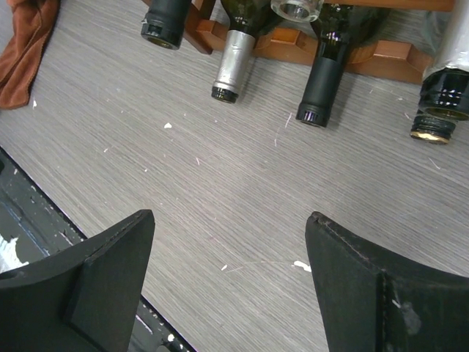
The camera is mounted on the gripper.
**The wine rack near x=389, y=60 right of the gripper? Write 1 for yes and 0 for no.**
1

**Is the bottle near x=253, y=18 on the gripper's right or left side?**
right

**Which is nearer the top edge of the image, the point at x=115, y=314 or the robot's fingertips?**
the robot's fingertips

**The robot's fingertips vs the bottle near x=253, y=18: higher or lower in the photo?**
lower

